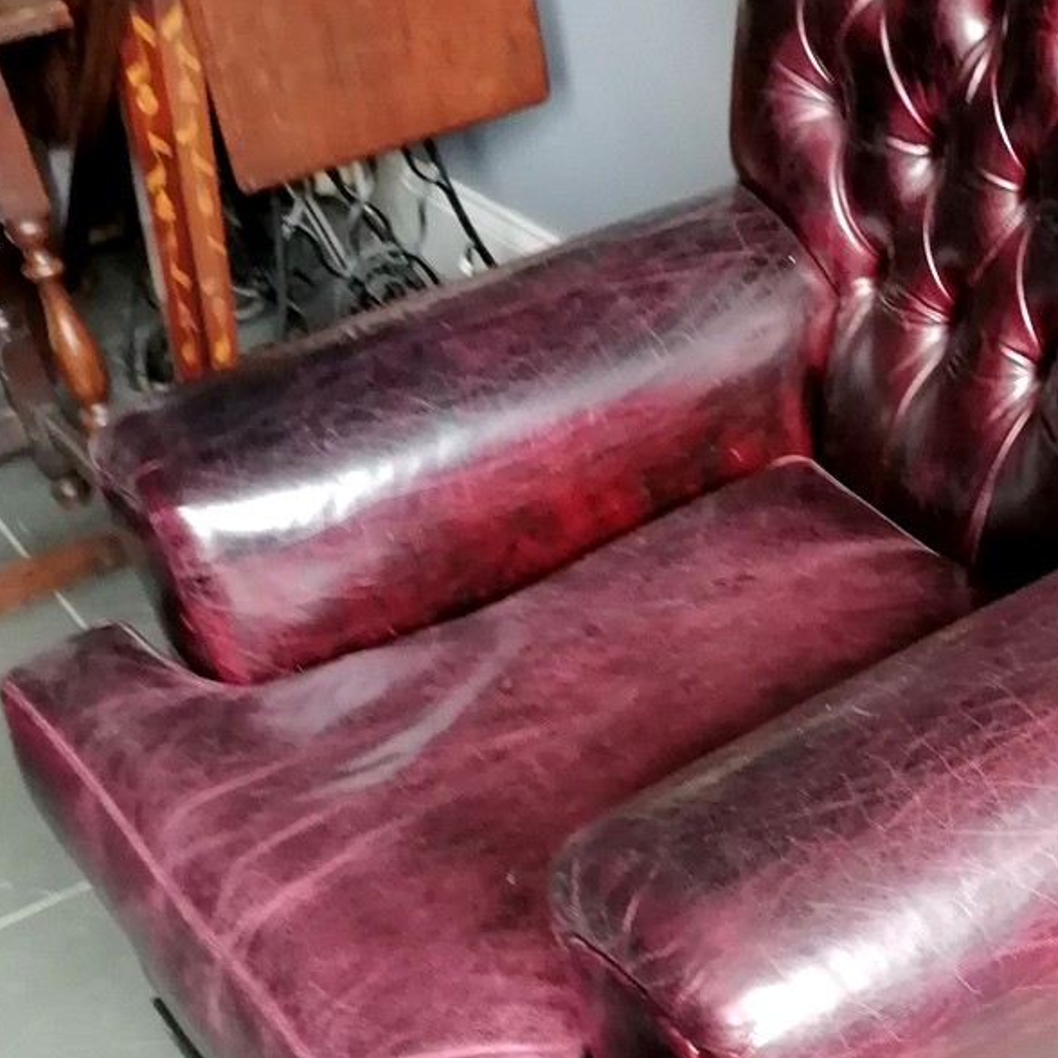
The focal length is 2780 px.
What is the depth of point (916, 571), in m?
1.986
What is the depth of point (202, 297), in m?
2.622
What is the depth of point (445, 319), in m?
1.956
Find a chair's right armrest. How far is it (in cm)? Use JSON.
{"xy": [470, 438], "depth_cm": 194.1}
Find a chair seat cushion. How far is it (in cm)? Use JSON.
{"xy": [439, 913], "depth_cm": 170.6}
